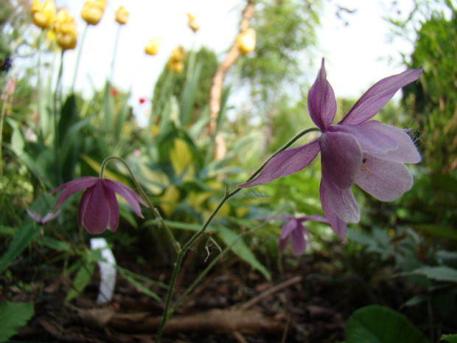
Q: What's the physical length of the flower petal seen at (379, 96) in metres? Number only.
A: 0.033
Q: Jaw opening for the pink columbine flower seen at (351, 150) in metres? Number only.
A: 0.055
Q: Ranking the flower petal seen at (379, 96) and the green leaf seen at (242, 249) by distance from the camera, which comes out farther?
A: green leaf
